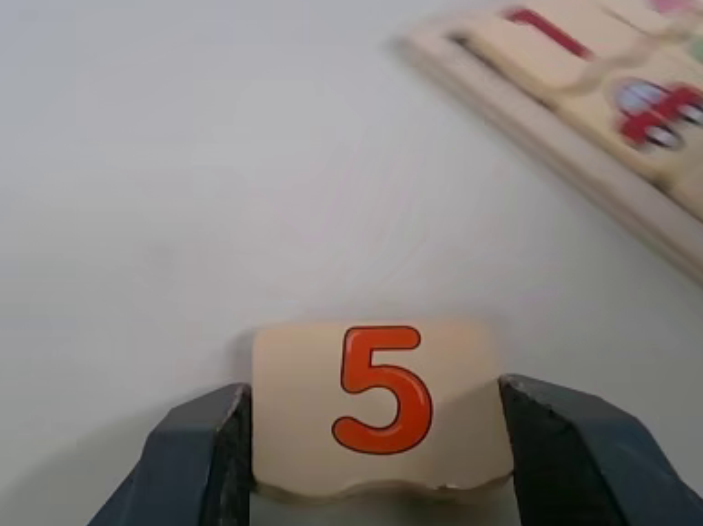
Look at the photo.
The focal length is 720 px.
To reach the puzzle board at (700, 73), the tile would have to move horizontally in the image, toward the right.
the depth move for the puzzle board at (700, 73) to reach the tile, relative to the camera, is closer
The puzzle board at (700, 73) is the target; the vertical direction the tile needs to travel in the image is up.
